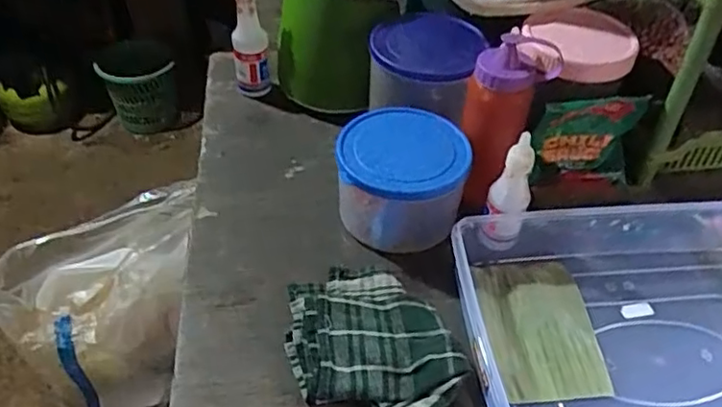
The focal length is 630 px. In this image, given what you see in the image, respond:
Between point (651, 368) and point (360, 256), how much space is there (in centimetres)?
29.7

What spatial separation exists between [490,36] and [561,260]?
0.902ft

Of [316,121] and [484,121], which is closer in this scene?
[484,121]

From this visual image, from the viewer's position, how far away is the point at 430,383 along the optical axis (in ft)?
1.79

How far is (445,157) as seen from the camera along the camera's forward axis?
25.71 inches

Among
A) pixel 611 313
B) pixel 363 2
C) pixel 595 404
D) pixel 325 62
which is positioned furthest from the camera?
pixel 325 62

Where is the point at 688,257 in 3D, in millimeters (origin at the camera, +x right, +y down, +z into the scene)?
(359, 59, 692)

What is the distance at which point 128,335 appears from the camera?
1.03 m

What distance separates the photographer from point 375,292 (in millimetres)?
625

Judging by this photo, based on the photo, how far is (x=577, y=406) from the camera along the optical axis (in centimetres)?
55.3

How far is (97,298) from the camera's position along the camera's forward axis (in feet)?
3.36

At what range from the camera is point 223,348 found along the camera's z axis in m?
0.59

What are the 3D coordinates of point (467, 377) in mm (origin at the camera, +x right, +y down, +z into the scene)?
(91, 150, 543)

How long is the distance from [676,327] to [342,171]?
1.205 feet

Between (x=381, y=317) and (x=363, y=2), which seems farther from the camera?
(x=363, y=2)

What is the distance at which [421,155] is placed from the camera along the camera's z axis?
2.149 feet

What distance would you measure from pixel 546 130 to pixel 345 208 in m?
0.24

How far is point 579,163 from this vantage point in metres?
0.76

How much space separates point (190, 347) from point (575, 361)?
0.36m

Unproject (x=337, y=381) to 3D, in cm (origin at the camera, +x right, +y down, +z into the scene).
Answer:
(-2.1, 15.5, 55.2)

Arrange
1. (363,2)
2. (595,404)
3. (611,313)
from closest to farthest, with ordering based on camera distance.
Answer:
(595,404) < (611,313) < (363,2)

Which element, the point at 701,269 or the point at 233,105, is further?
the point at 233,105

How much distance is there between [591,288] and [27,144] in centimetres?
208.1
